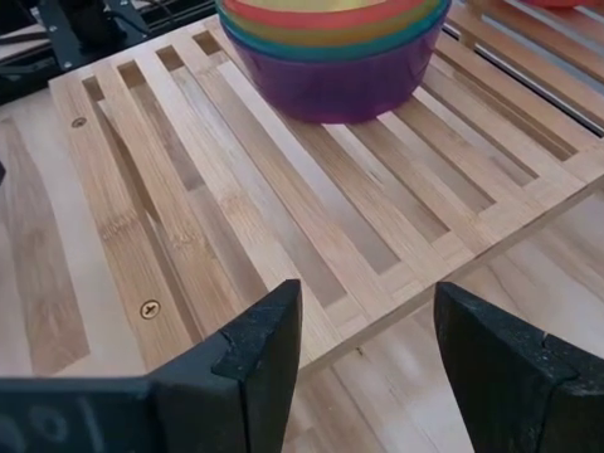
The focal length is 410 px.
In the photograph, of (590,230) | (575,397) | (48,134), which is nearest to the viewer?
(575,397)

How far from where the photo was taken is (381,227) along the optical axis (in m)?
0.186

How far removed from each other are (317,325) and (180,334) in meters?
0.056

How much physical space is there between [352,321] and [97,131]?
0.629 ft

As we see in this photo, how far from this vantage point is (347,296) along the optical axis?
169mm

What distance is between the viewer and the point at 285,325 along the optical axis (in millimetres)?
85

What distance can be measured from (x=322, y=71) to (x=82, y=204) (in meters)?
0.372

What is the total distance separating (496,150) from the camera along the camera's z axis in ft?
0.680

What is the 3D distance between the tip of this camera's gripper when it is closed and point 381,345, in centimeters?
23.0

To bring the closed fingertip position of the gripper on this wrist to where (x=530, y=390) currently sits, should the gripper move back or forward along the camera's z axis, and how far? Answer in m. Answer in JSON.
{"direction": "back", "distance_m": 0.047}

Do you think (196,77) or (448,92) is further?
(196,77)

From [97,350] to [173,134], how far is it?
21.2cm

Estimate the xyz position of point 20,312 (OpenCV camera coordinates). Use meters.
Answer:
(-0.255, 0.079, 0.391)

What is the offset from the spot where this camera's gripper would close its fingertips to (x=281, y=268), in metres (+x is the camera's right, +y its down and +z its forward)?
(-0.028, -0.001, 0.073)

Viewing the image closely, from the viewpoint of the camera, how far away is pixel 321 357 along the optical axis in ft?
0.519

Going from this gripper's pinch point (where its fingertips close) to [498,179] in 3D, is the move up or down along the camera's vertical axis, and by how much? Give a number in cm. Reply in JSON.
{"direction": "up", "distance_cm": 4.2}

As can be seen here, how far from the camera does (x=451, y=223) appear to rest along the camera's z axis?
0.594ft

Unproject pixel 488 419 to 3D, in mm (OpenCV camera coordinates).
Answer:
(35, 36, 74)

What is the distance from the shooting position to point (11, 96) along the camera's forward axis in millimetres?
593

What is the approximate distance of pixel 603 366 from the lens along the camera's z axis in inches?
2.35

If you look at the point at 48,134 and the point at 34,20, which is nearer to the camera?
the point at 48,134

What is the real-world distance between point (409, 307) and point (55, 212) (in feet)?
1.401

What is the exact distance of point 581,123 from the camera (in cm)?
21.7

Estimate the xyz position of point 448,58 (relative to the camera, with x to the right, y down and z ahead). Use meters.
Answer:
(0.091, -0.104, 0.248)

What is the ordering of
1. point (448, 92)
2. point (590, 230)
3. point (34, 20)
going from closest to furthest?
point (448, 92)
point (590, 230)
point (34, 20)

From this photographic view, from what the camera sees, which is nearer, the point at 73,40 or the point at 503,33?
the point at 503,33

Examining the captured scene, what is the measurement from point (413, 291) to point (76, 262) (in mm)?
364
